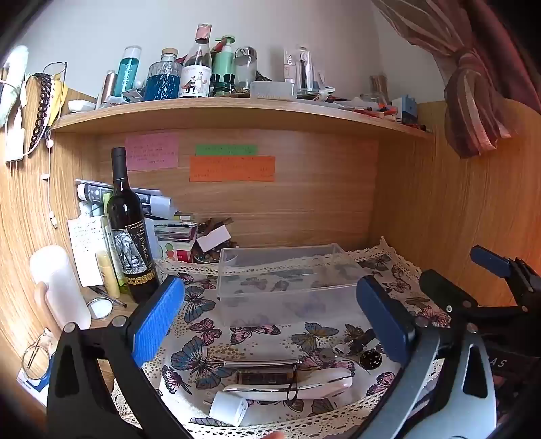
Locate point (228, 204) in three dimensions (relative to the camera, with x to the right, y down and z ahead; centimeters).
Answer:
(-10.5, -3.5, 50.4)

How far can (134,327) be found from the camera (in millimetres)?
60

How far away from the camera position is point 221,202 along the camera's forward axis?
499 millimetres

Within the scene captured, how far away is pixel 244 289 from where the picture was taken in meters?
0.400

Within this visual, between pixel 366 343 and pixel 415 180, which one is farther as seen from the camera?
pixel 415 180

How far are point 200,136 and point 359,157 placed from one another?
1.409 feet

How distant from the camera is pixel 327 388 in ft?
0.541

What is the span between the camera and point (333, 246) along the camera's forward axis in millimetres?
455

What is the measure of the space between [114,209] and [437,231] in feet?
2.072

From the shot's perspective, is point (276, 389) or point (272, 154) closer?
point (276, 389)

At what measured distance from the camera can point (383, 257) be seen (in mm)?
513

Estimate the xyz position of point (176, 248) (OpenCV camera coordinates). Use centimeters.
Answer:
(-19.3, 6.1, 39.2)

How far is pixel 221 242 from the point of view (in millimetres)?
452

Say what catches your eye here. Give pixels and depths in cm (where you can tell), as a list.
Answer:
- clear plastic bin (287,286)
- dark wine bottle (129,233): 28.5 cm
- small dark cylinder (360,338): 25.5 cm
- shiny metal rod (261,363): 23.0 cm
- curtain (473,101)
- white charger plug (229,408)

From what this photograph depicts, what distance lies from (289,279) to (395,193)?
36.0 cm

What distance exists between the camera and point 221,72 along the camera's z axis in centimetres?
33.9

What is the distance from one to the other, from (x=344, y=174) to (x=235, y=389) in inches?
21.37

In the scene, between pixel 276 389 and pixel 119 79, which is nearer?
pixel 276 389
